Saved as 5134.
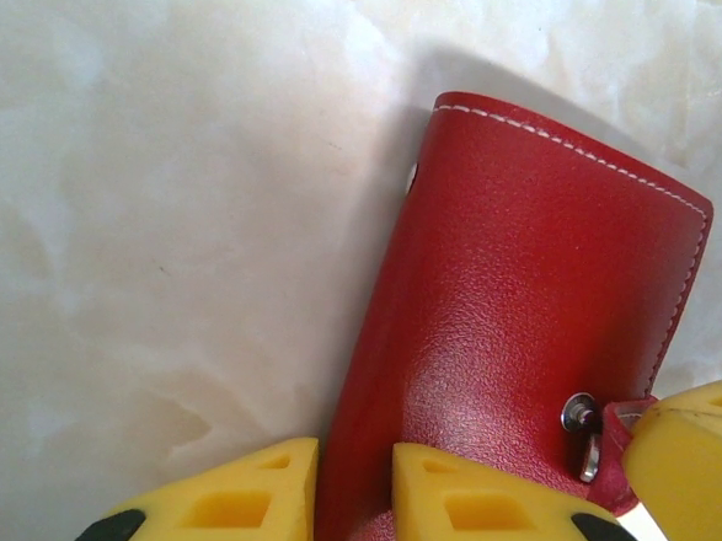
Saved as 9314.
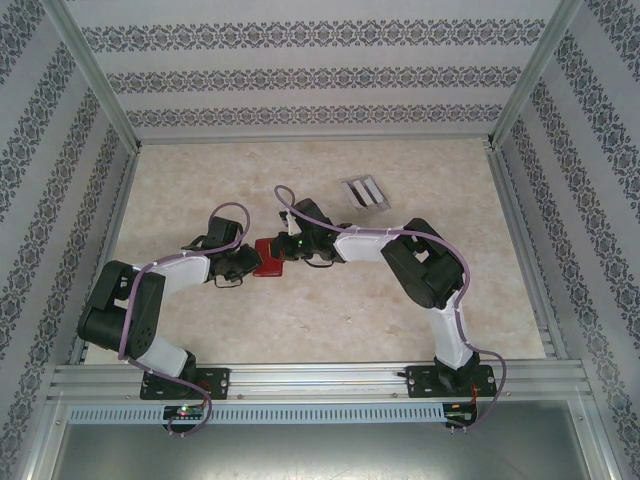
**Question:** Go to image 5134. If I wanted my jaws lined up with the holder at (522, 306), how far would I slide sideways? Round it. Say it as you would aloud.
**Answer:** three centimetres right

